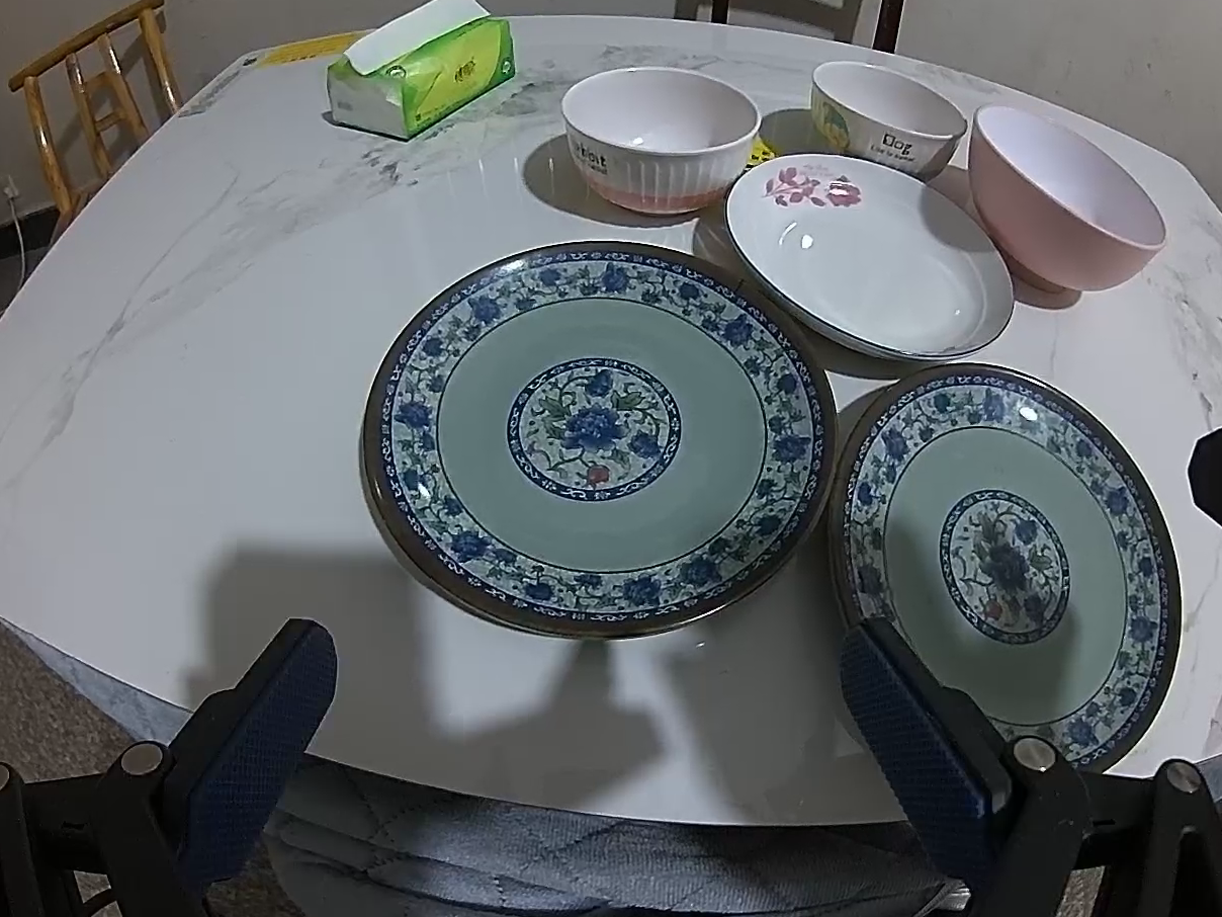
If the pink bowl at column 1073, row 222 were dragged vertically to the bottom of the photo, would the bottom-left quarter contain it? no
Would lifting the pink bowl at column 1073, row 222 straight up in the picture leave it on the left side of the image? no
